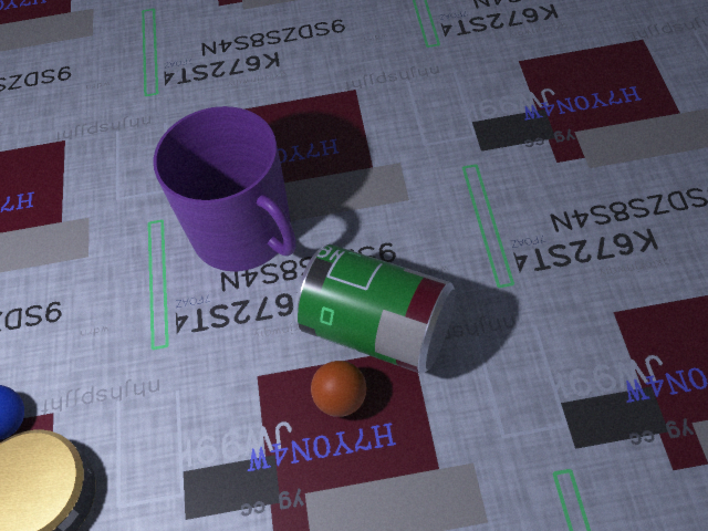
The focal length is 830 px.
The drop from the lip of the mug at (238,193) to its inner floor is 104 millimeters.
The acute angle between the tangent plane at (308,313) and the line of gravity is 29 degrees.
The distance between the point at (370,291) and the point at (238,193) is 127 millimeters.
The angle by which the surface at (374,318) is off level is 39 degrees.
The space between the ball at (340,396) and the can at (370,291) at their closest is 11 millimeters.
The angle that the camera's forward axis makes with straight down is 33 degrees.
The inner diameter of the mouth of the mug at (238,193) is 94 millimeters.
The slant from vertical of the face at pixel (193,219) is 2 degrees.
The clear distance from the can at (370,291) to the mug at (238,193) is 25 millimeters.
